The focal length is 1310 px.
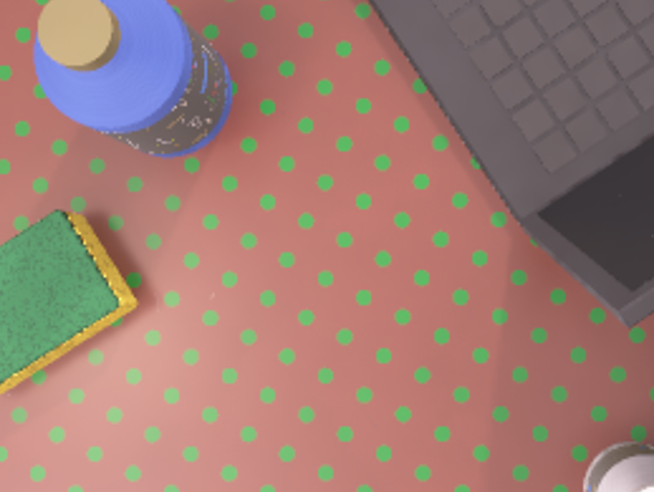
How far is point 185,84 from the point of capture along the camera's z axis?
22.95 inches

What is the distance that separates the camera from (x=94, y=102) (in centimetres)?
55.9

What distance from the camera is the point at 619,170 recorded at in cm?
61.7

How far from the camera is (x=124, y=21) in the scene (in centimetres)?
54.6

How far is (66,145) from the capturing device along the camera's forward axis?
690mm

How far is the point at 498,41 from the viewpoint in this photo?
0.65 meters

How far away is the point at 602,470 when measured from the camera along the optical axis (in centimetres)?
60.9
